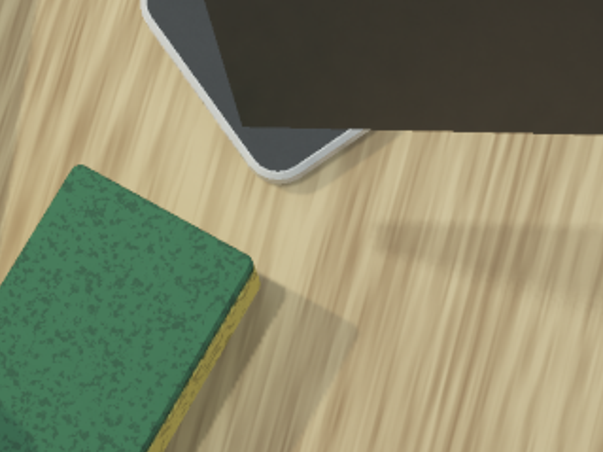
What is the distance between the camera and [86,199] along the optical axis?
576mm

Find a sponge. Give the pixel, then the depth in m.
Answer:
(87,356), 0.565 m

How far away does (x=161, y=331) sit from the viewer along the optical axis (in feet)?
1.85

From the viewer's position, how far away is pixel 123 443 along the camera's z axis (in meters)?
0.56

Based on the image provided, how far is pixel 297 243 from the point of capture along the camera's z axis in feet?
1.97

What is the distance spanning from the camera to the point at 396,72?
45.9cm

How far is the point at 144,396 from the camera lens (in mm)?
561
